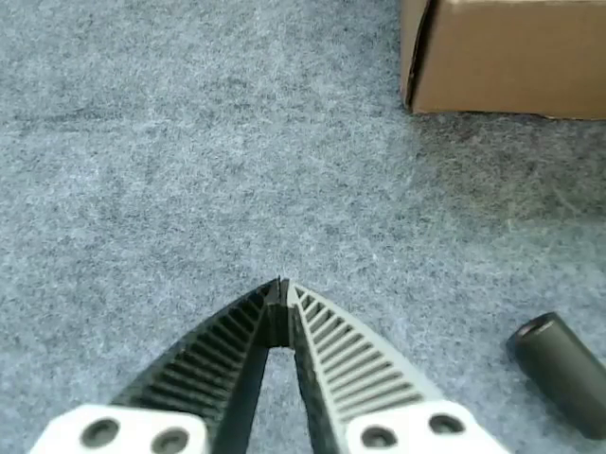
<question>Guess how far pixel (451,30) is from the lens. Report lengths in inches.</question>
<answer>4.3 in</answer>
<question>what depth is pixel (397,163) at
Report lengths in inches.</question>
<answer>6.0 in</answer>
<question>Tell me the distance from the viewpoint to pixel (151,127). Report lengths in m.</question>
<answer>0.165 m</answer>
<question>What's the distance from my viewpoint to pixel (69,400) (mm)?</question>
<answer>143 mm</answer>
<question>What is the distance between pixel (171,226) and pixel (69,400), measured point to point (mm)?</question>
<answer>67 mm</answer>
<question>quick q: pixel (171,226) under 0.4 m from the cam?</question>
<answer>yes</answer>
